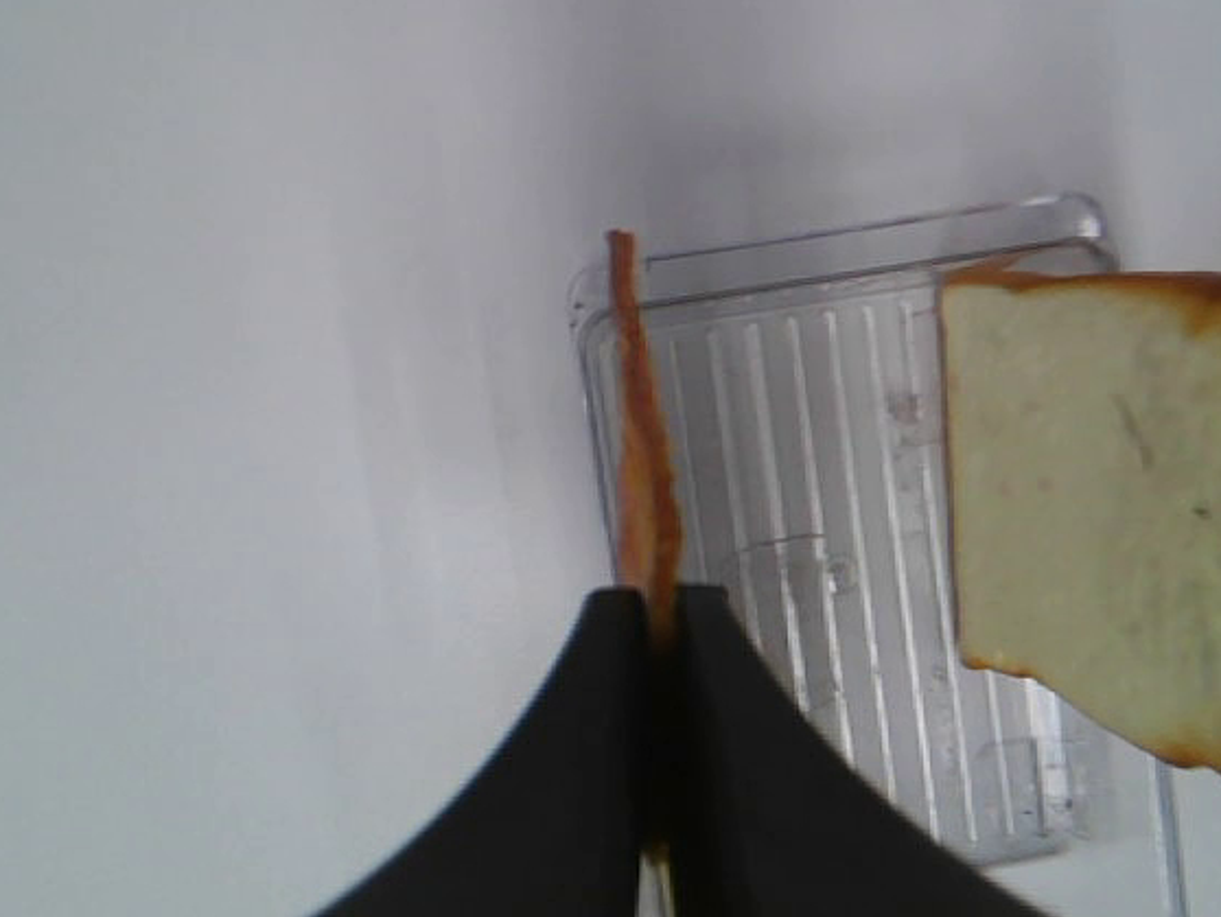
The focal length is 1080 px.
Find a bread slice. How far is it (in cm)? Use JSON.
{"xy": [1149, 427], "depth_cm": 22.5}
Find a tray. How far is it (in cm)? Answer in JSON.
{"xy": [795, 346], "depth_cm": 31.2}
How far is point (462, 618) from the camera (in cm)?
31.0
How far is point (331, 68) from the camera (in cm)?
29.8
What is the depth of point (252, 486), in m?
0.30
